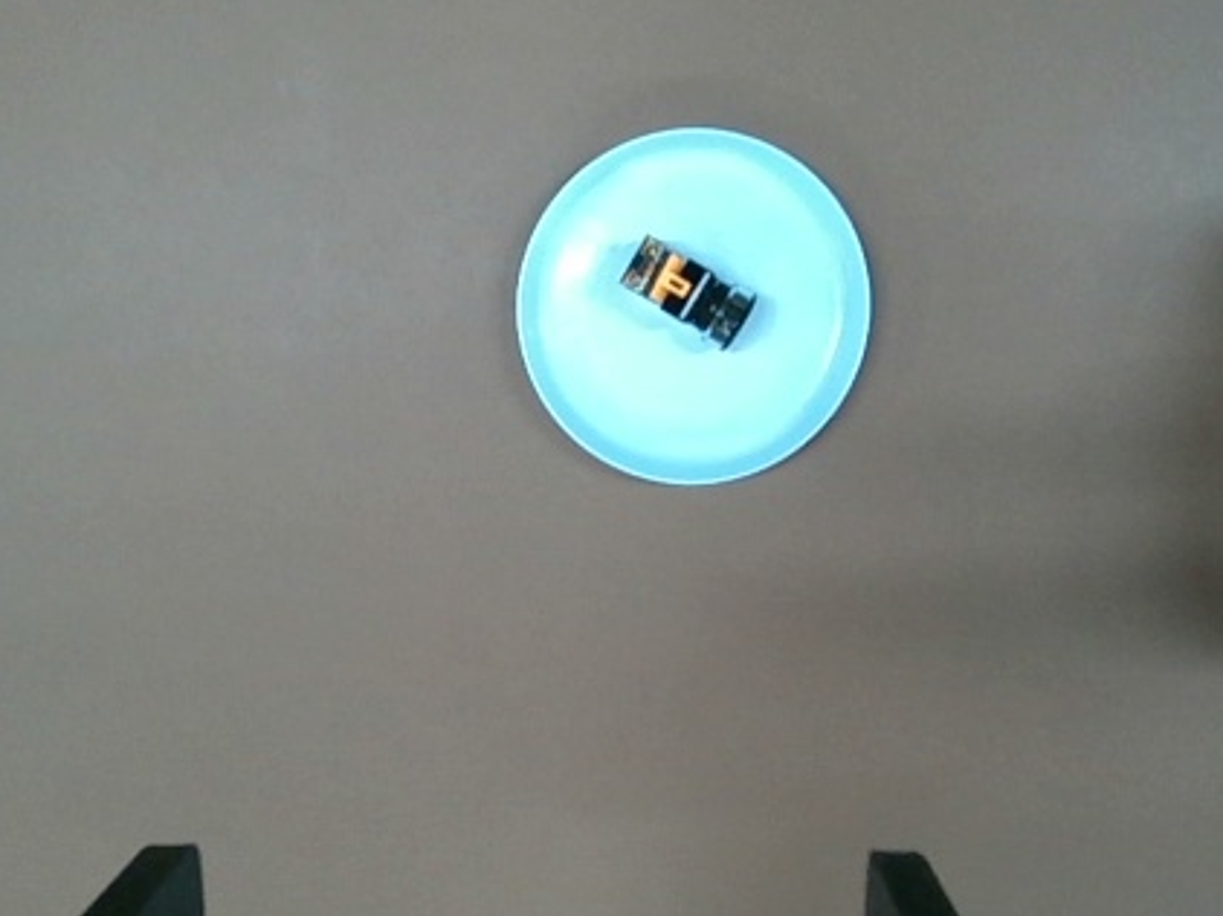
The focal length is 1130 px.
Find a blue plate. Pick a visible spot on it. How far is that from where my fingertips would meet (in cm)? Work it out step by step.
Where the fingertips would meet: pixel (535, 912), depth ≈ 16.4 cm
Blue plate: pixel (665, 404), depth ≈ 61.2 cm
Forward = object depth − fingertip depth = 61.2 − 16.4 = 44.8 cm
Right of the fingertips ≈ 4.2 cm
Down from the fingertips ≈ -10.8 cm
Straight-line distance = √(forward² + right² + down²) = √(44.8² + 4.2² + (-10.8)²) = 46.3 cm
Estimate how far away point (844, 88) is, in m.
0.588
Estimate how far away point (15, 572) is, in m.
0.660
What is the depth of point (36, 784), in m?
0.679
